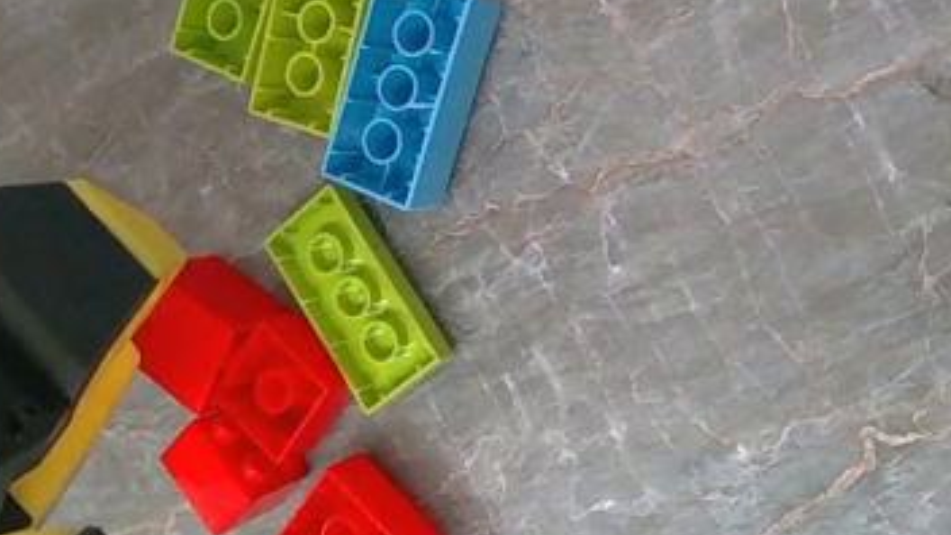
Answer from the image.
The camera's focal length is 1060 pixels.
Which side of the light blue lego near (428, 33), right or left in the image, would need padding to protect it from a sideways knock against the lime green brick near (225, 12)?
Left.
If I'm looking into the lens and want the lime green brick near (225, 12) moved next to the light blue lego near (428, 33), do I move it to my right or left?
Left.
